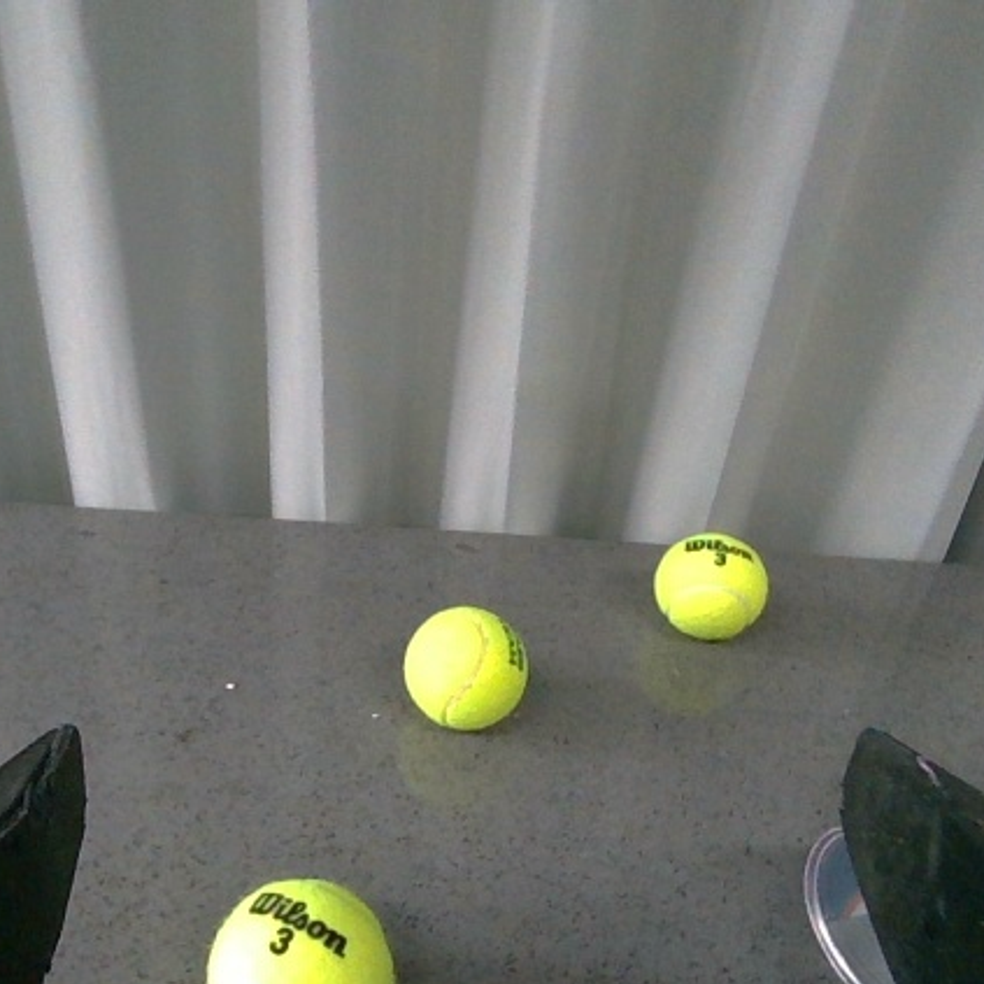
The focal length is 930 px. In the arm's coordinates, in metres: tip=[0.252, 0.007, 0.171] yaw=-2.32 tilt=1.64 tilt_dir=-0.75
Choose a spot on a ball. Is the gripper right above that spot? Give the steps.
Ball: at (303, 964)
Where the gripper would land: below the picture
Error right in the picture ≈ -0.027 m
Error up in the picture ≈ 0.143 m
Picture right, in the arm's axes = (cos(yaw), sin(yaw)) = (cos(-2.32), sin(-2.32)) = (-0.681, -0.732)
Picture up, in the arm's axes = (-sin(yaw), cos(yaw)) = (0.732, -0.681)
Move = error right · picture right + error up · picture up = -0.027 · (-0.681, -0.732) + 0.143 · (0.732, -0.681) = (0.123, -0.078) m
Target = tip + move = (0.252, 0.007) + (0.123, -0.078) = (0.375, -0.071) m
Distance to move = √(0.123² + (-0.078)²) = 0.146 m
Lined up (within 0.02 m)? 0.146 ≥ 0.02, so no
